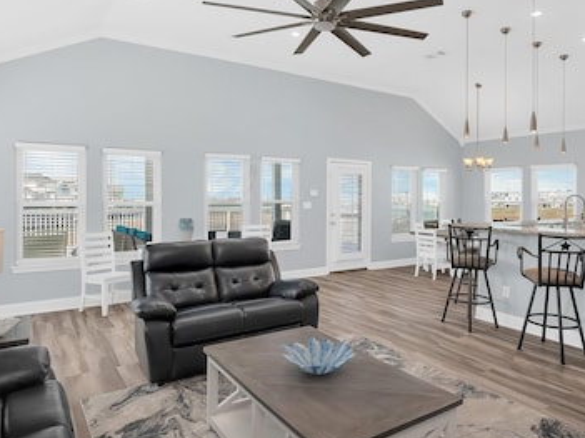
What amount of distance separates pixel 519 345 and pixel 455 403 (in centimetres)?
234

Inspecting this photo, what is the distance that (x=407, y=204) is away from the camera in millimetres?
8924

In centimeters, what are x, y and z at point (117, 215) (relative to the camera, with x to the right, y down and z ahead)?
(-228, -6, 606)

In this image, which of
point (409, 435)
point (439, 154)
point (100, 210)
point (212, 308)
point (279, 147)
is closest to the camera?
point (409, 435)

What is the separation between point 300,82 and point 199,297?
4.70 metres

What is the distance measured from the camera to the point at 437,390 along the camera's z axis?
80.6 inches

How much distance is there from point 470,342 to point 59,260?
4.85 meters

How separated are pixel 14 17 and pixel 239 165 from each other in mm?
3416

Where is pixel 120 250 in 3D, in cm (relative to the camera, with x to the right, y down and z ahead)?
(-222, 40, 602)

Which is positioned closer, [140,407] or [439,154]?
[140,407]

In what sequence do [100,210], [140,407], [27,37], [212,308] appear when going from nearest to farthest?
1. [140,407]
2. [212,308]
3. [27,37]
4. [100,210]

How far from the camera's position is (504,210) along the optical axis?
9253 millimetres

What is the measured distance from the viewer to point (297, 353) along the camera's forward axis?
233cm

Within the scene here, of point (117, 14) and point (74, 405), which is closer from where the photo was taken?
point (74, 405)

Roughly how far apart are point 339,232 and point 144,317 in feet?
16.9

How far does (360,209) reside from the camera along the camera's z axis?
8.32 metres

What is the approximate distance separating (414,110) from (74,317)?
692 centimetres

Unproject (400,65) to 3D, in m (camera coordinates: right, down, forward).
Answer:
(1.81, -2.54, 7.10)

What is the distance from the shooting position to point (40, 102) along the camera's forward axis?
18.0ft

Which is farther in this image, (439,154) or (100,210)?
(439,154)

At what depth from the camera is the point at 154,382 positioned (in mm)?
3381

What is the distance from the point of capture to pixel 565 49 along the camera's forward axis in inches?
229

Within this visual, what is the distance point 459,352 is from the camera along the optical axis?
3.88 m
